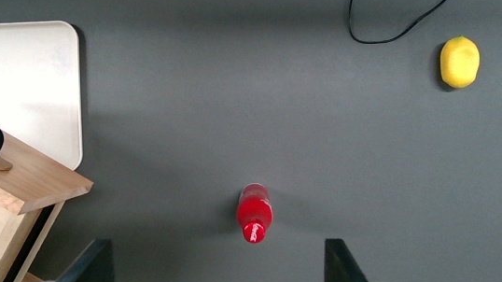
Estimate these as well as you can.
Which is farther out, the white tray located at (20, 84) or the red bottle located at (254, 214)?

white tray

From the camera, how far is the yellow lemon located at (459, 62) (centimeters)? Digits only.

56.8

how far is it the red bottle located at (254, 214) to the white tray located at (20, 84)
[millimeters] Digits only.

481

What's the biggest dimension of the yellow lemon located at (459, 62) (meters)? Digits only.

0.083

